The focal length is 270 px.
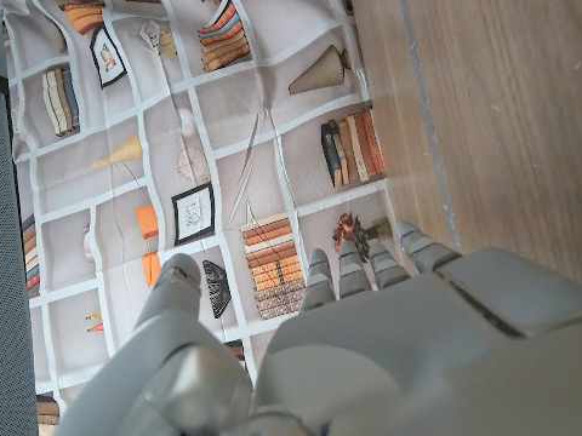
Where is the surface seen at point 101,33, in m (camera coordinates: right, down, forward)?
(-0.431, -0.389, 0.664)

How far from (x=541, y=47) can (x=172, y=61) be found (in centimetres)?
66.3

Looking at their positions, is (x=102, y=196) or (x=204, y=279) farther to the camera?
(x=102, y=196)

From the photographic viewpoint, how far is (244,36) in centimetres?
61.5

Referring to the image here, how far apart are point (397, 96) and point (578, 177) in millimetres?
278

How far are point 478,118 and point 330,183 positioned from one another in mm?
370

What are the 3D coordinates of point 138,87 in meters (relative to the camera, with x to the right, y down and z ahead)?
(-0.338, -0.268, 0.640)

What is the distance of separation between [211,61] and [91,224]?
0.430 m

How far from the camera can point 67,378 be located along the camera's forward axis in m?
0.624

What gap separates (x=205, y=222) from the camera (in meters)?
0.586

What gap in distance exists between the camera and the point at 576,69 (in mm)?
101

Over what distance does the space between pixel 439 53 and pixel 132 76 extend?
0.664 meters

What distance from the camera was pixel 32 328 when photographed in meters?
0.659

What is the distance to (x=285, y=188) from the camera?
553 mm

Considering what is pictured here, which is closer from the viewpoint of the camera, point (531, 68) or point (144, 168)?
point (531, 68)

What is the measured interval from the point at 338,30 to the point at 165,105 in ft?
1.292

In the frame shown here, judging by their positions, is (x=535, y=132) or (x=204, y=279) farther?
(x=204, y=279)

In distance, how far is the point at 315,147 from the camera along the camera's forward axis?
21.45 inches

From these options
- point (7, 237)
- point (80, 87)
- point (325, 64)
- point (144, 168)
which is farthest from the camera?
point (7, 237)

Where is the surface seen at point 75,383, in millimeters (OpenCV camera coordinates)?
(-465, 332, 617)

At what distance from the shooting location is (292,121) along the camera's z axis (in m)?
0.566

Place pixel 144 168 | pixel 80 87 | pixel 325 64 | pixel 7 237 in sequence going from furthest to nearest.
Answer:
1. pixel 7 237
2. pixel 80 87
3. pixel 144 168
4. pixel 325 64

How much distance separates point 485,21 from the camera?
151 mm
